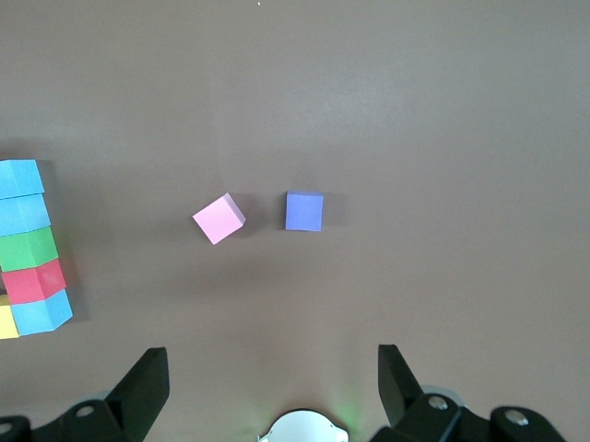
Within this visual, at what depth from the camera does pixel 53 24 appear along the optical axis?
58.5 centimetres

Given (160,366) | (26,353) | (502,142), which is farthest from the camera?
(26,353)

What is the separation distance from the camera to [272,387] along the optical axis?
72.6 centimetres

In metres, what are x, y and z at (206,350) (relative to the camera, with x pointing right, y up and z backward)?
(-0.181, -0.255, -0.707)

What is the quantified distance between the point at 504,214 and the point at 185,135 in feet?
1.967

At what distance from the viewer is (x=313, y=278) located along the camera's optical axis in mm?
681

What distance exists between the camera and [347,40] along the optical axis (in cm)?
59.8

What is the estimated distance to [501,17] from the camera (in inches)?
23.39

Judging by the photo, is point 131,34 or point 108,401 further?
point 131,34

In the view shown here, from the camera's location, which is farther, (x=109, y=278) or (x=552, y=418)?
(x=552, y=418)

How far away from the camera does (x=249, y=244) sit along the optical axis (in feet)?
2.182

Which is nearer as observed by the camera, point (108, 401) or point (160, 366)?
point (108, 401)

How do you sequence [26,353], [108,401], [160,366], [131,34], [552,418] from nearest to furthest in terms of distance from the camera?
1. [108,401]
2. [160,366]
3. [131,34]
4. [26,353]
5. [552,418]

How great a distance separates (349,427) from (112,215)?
0.641 meters

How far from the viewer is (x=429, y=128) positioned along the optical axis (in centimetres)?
62.8

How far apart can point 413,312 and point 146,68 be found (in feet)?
2.168

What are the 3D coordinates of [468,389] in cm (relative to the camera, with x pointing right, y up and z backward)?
(35.7, -34.9, -73.4)

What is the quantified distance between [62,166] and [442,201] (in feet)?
2.258

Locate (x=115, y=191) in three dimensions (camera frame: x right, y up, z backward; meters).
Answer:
(-0.327, 0.055, -0.641)

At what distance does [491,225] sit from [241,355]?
54.6cm

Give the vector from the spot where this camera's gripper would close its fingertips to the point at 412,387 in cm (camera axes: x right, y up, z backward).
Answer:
(4.8, 0.7, 5.0)

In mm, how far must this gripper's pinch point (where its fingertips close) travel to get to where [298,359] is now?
591

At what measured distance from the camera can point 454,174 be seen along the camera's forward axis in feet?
2.115

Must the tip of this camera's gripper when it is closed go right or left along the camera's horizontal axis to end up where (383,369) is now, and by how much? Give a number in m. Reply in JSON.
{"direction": "right", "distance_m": 0.050}

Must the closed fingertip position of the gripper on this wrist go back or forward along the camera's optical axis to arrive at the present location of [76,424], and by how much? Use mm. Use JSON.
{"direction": "back", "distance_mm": 66}

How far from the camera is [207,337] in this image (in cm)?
70.1

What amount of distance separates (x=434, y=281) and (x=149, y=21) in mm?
686
